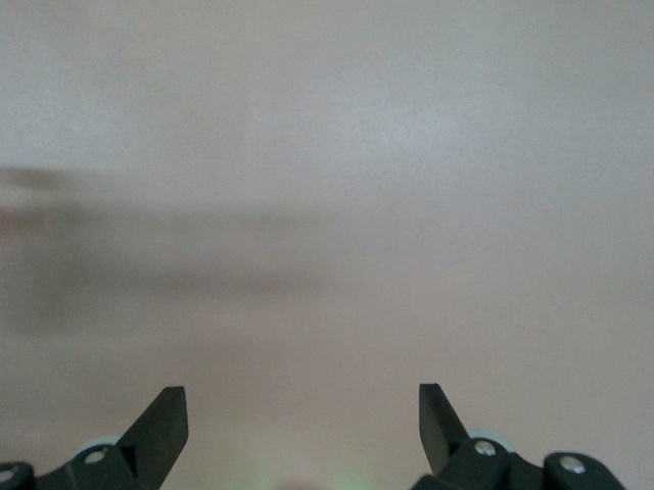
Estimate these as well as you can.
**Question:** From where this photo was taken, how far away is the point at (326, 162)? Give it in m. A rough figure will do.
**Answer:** 0.58m

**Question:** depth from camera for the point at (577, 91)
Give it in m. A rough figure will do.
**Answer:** 0.55m

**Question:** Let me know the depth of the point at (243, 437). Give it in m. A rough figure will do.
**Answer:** 0.67m

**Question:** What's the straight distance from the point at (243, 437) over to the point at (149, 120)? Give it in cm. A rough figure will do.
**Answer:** 53cm

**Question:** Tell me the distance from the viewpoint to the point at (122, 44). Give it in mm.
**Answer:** 546mm

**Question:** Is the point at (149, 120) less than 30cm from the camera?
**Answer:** no

